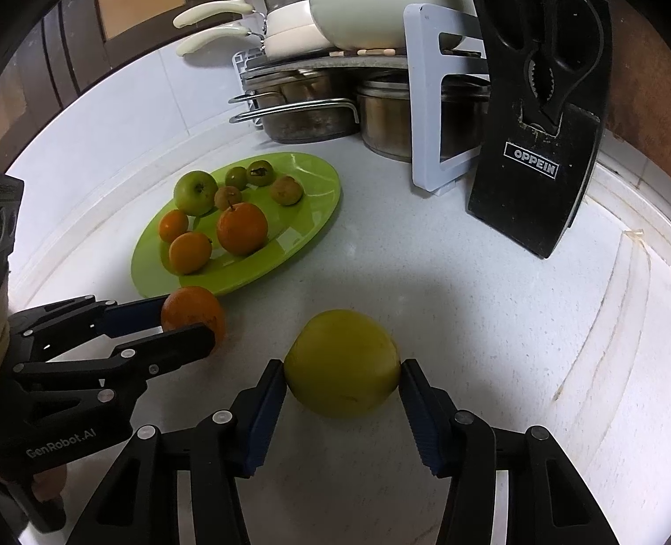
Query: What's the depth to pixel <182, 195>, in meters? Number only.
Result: 0.238
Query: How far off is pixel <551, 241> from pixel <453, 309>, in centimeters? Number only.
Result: 9.6
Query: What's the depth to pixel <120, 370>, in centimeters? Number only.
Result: 7.4
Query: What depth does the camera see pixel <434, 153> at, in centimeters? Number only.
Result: 19.3
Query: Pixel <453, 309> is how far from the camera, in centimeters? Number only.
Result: 15.4
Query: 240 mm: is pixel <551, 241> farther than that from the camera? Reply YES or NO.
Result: NO
